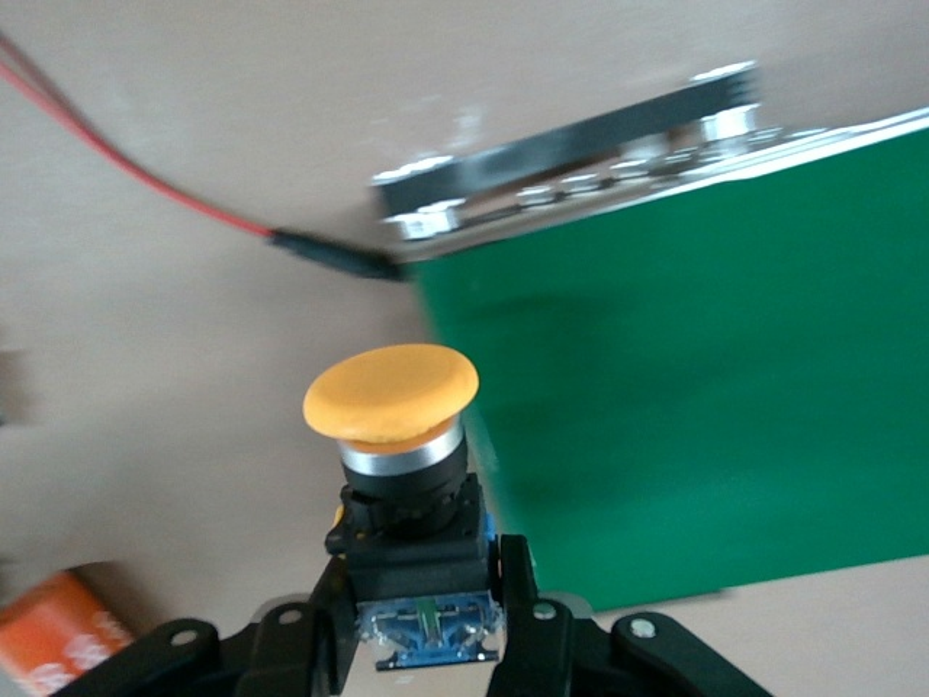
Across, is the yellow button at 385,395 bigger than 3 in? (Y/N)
N

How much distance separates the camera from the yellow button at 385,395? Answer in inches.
about 4.6 in

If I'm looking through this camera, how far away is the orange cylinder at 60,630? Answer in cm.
about 29.7 cm

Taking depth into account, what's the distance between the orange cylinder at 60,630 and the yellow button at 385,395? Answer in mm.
about 302 mm

